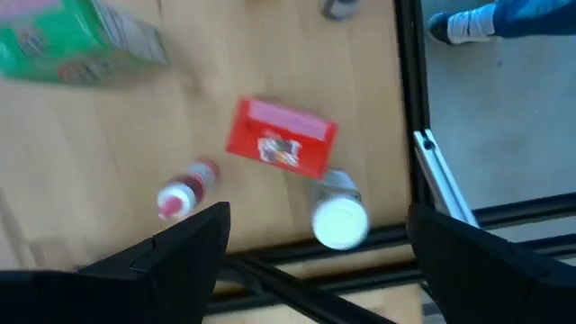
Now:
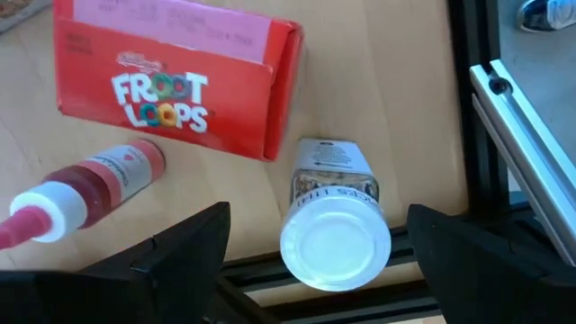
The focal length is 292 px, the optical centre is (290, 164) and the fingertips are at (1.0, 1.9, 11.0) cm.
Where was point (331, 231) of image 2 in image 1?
[340, 216]
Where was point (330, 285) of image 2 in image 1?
[337, 246]
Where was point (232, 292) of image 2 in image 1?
[263, 265]
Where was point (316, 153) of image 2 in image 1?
[329, 177]
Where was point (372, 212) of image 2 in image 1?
[359, 208]
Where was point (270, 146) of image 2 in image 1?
[320, 173]
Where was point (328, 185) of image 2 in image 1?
[338, 194]
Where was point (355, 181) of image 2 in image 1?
[349, 193]
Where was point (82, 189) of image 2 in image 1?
[193, 189]
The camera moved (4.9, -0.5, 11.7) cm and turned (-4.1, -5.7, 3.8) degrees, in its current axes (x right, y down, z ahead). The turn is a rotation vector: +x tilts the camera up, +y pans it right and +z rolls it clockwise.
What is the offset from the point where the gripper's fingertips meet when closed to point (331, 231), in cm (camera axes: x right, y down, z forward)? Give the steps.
Match in image 1: (340, 216)
Lens distortion: small
Corrected for the turn = (340, 216) rotated by (4.1, 5.7, -3.8) degrees = (373, 191)
Shift in x = 373 - 331 = 42 px
Pixels from centre = 373 - 290 = 83 px
Depth = (focal length × move right - pixels from centre × move ahead) / shift = (292 × 4.9 - 83 × 11.7) / 42 = (1430.8 - 971.1) / 42 = 459.7 / 42 = 10.9 cm
Right of the camera = (x - centre x) × depth / focal length = (331 - 290) × 10.9 / 292 = 1.5 cm
Down from the camera = (y - centre y) × depth / focal length = (231 - 164) × 10.9 / 292 = 2.5 cm
From the fingertips = (right, down, depth) - fingertips = (1.5, 2.5, 10.9) - (1.0, 1.9, 11.0) = (0.5, 0.6, -0.1) cm
Between the fingers? yes
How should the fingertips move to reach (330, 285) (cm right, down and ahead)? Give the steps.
Match in image 1: (337, 246)
Lens distortion: small
Corrected for the turn = (337, 246) rotated by (4.1, 5.7, -3.8) degrees = (371, 221)
Shift in y = 221 - 285 = -64 px
Pixels from centre = 221 - 164 = 57 px
Depth = (focal length × move down - pixels from centre × move ahead) / shift = (292 × (-0.5) - 57 × 11.7) / (-64) = (-146 - 666.9) / (-64) = -812.9 / (-64) = 12.7 cm
Right of the camera = (x - centre x) × depth / focal length = (330 - 290) × 12.7 / 292 = 1.7 cm
Down from the camera = (y - centre y) × depth / focal length = (285 - 164) × 12.7 / 292 = 5.3 cm
From the fingertips = (right, down, depth) - fingertips = (1.7, 5.3, 12.7) - (1.0, 1.9, 11.0) = (0.7, 3.4, 1.7) cm
Between the fingers? no
